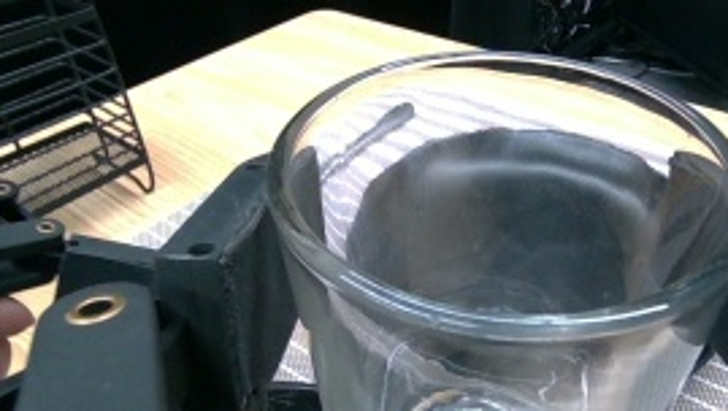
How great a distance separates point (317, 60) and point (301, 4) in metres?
1.009

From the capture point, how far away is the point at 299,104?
0.515 m

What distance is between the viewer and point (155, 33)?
4.061ft

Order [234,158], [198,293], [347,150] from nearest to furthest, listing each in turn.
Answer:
[198,293] → [347,150] → [234,158]

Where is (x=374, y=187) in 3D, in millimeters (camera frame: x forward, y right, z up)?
(118, 2, 4)

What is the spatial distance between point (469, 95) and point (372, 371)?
2.56 inches

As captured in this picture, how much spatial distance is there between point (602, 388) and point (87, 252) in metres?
0.167

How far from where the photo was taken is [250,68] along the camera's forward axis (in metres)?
0.580

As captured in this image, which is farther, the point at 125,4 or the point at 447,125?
the point at 125,4

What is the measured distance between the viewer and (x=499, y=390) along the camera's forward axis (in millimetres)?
65

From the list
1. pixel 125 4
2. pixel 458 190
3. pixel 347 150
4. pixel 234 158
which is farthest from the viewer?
pixel 125 4

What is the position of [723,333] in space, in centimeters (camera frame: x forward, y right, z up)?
(8.3, 5.4, -1.9)

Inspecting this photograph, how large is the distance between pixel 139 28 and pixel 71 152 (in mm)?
825

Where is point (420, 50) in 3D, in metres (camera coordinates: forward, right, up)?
(0.585, 0.058, 0.157)

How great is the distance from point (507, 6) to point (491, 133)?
1.541 m

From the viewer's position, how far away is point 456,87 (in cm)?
11.5

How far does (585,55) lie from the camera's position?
5.987ft

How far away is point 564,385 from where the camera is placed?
6.3cm

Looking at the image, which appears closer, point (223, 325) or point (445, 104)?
point (223, 325)

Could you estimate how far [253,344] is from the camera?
0.263ft

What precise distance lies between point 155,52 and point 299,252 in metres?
1.293

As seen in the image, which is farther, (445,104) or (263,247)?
(445,104)

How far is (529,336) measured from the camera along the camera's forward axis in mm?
58
